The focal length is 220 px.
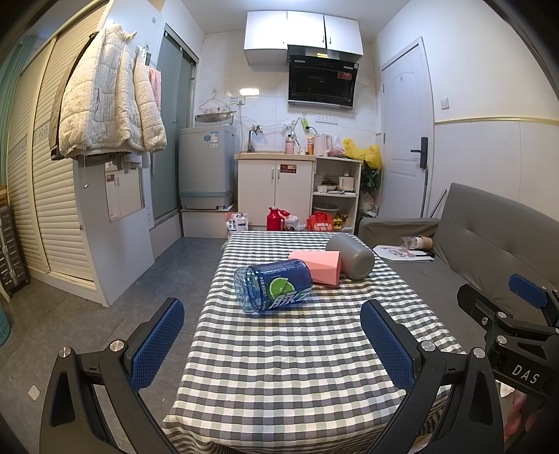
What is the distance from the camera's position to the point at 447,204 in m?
0.96

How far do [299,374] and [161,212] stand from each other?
1827 millimetres

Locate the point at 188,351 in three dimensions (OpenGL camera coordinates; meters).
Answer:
(-0.356, -0.484, -0.784)

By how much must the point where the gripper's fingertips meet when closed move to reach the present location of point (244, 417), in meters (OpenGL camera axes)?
(-0.027, -0.142, -0.027)

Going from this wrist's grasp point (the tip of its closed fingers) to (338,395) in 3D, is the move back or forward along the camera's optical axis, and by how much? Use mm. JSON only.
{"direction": "forward", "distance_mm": 50}

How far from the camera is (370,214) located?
223.7 cm

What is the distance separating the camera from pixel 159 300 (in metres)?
1.10

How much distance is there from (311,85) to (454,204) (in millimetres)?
1829

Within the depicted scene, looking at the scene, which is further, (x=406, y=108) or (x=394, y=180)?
(x=394, y=180)

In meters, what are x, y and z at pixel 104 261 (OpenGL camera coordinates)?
(-0.943, -0.124, -0.941)

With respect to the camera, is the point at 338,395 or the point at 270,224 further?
the point at 270,224

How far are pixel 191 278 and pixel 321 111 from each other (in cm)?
213.8

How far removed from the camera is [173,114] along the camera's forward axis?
1644 millimetres

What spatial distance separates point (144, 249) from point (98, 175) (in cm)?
69.1

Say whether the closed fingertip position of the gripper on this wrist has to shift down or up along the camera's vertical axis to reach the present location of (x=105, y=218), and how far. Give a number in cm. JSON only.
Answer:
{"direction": "up", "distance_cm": 15.3}

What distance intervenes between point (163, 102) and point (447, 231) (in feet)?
7.59

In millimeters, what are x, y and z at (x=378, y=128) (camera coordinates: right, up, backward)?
(1244, 1287, -2032)

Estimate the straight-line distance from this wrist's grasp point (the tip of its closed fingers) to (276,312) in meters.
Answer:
0.21

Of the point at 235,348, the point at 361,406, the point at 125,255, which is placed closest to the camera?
the point at 361,406

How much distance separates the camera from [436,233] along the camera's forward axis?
103.4cm

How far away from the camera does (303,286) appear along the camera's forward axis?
1.052ft

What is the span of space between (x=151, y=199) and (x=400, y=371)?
178.4 centimetres

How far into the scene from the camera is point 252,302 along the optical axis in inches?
11.50

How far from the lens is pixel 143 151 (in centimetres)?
94.7

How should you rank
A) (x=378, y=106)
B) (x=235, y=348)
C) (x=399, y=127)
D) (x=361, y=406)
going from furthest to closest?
(x=378, y=106)
(x=399, y=127)
(x=235, y=348)
(x=361, y=406)

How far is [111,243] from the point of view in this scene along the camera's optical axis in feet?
3.30
